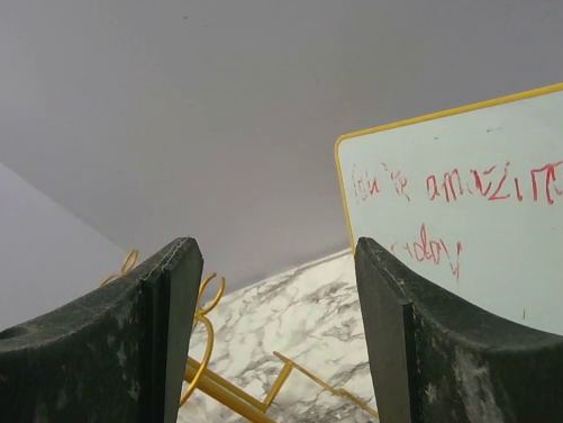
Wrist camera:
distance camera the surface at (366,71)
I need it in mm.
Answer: The camera is 592mm from the surface at (366,71).
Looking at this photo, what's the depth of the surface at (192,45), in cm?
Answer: Around 61.6cm.
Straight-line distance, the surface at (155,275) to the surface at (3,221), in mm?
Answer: roughly 912mm
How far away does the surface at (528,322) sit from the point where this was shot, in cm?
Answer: About 44.8cm from the camera.
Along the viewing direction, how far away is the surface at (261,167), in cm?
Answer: About 75.6cm from the camera.
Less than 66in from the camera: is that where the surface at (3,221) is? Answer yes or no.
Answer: yes
